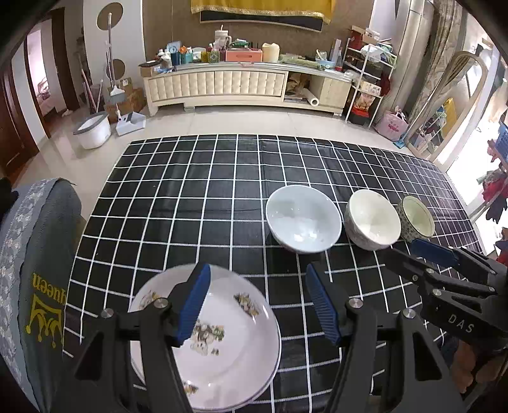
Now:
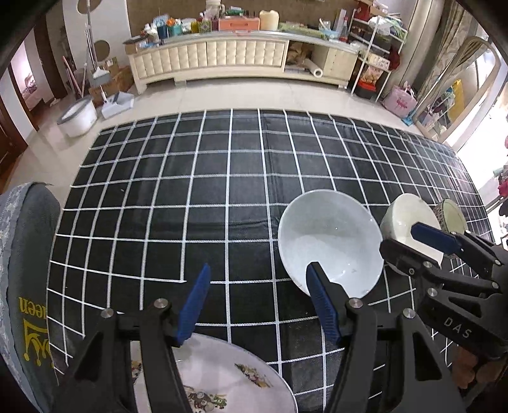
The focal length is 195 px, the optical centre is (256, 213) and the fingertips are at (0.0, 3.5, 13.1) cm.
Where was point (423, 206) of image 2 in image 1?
[383, 200]
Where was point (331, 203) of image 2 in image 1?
[304, 196]
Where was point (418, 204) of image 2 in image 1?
[379, 199]
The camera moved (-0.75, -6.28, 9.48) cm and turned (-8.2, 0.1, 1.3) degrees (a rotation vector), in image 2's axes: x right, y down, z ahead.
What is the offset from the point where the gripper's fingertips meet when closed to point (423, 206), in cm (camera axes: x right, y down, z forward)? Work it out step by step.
In image 1: (383, 200)
Lens distortion: too large to triangulate
Depth ~ 19.9 cm
Right of the camera ~ 23.5 cm
Down from the camera ~ -1.0 cm
From the fingertips = (right, down, depth) - fingertips = (23.5, -1.0, 19.9) - (0.0, 3.5, 13.1) = (23.5, -4.5, 6.8) cm
Between the fingers? no
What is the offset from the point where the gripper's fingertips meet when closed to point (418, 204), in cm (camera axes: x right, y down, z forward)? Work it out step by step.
In image 1: (379, 199)
Lens distortion: too large to triangulate
Depth ~ 20.1 cm
Right of the camera ~ 22.6 cm
Down from the camera ~ -1.2 cm
From the fingertips = (right, down, depth) - fingertips = (22.6, -1.2, 20.1) - (0.0, 3.5, 13.1) = (22.6, -4.7, 7.0) cm
Between the fingers? no
